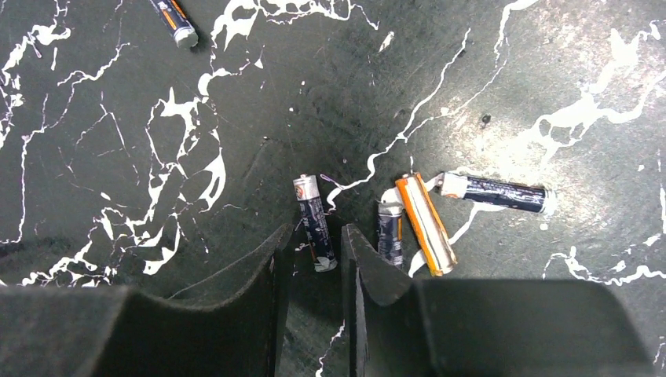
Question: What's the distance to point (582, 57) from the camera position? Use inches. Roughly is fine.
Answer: 5 inches

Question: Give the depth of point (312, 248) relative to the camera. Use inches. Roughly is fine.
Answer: 6 inches

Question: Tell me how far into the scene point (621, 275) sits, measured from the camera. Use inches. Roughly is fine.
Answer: 5 inches

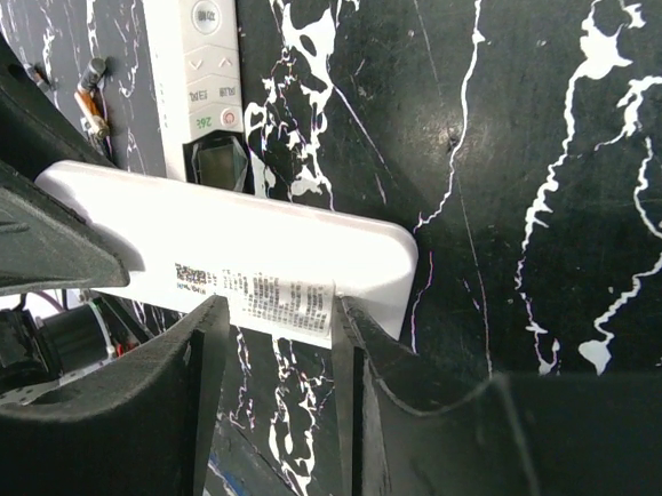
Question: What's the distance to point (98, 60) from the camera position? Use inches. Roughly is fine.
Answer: 12 inches

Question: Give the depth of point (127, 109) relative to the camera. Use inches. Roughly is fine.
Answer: 12 inches

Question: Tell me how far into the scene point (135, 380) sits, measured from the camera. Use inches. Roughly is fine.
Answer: 3 inches

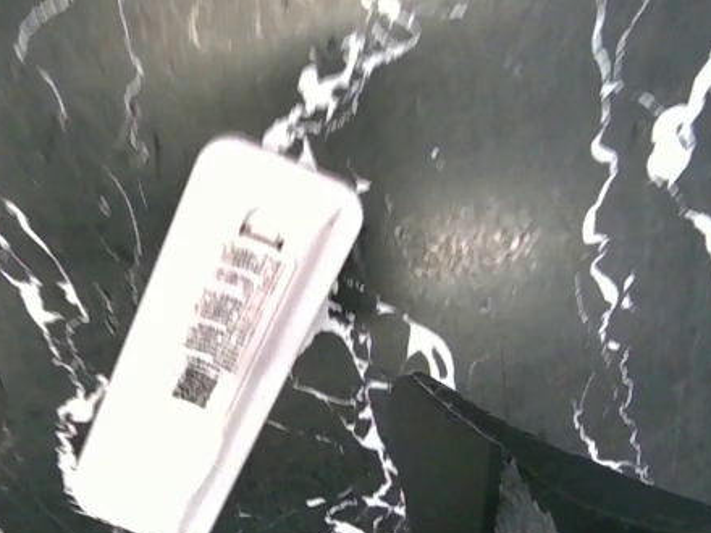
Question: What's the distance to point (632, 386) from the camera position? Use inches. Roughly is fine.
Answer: 9 inches

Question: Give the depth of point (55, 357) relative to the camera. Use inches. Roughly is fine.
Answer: 9 inches

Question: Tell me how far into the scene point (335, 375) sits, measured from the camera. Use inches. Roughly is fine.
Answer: 9 inches

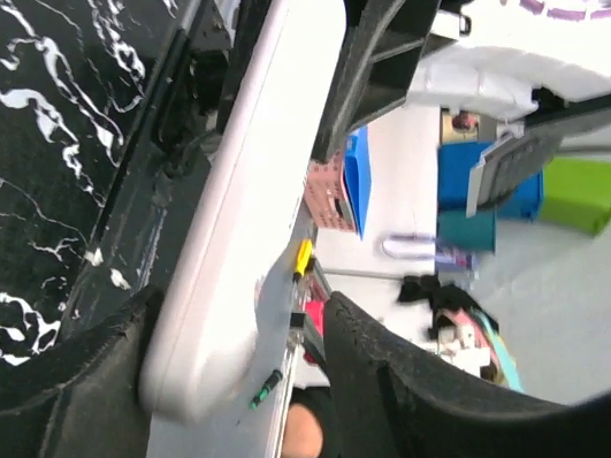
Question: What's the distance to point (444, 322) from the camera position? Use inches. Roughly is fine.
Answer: 93 inches

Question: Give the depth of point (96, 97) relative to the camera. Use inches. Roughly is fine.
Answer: 15 inches

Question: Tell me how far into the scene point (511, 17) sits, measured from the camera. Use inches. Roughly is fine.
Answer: 14 inches

